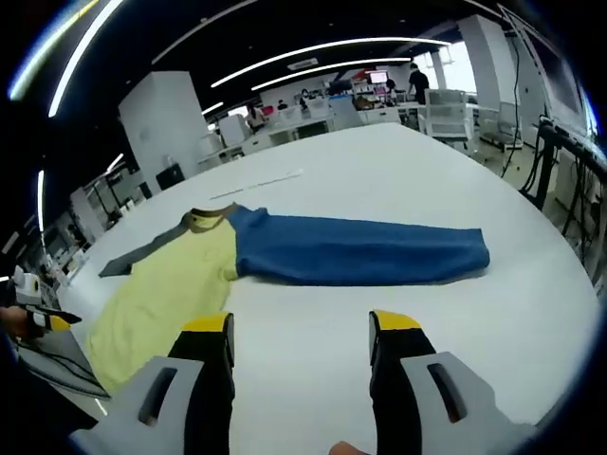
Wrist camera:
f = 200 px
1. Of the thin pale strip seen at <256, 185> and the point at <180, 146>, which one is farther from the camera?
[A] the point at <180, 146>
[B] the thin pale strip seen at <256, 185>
A
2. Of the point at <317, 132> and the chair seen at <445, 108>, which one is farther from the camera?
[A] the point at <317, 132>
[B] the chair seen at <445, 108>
A
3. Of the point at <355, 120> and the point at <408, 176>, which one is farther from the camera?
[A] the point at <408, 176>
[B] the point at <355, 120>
B
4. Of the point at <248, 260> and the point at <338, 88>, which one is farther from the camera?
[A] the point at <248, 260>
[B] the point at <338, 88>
B
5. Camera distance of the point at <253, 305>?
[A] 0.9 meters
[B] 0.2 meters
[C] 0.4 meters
B
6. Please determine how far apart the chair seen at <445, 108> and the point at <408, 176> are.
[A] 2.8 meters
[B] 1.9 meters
B
